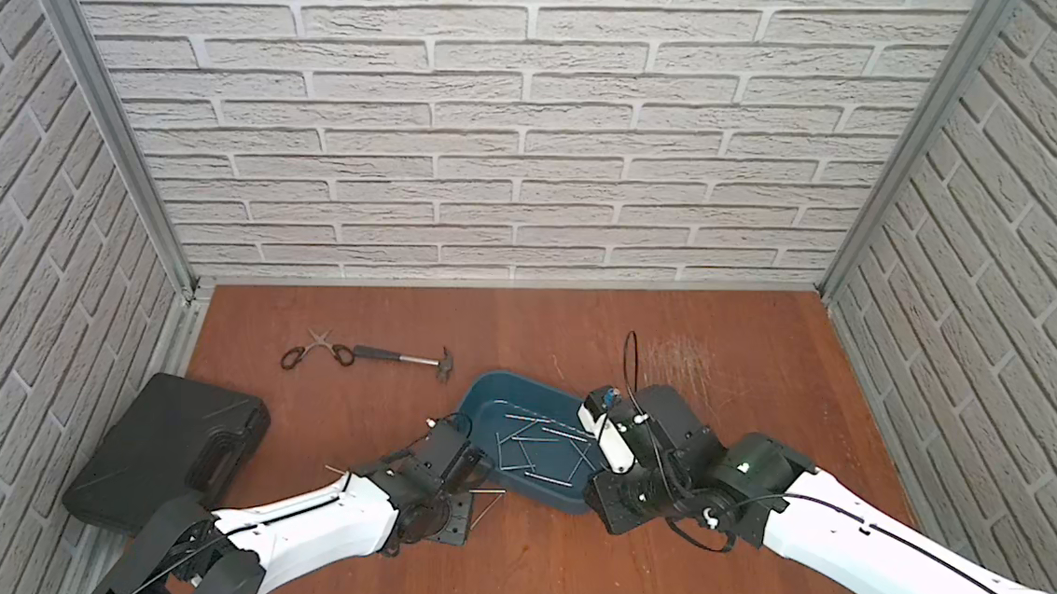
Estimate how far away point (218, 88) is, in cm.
98.0
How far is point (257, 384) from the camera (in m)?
1.098
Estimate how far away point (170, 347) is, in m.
1.188
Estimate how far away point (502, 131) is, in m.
1.034
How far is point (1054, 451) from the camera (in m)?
0.785
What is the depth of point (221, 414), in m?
0.981
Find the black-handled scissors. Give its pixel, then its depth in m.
(292, 358), 1.120 m
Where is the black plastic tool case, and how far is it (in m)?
(175, 432), 0.965 m
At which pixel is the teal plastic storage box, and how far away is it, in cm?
(538, 440), 102.2 cm
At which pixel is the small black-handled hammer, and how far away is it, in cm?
(444, 365), 110.3 cm
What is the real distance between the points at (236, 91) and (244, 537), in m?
0.731
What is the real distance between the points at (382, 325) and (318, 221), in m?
0.211
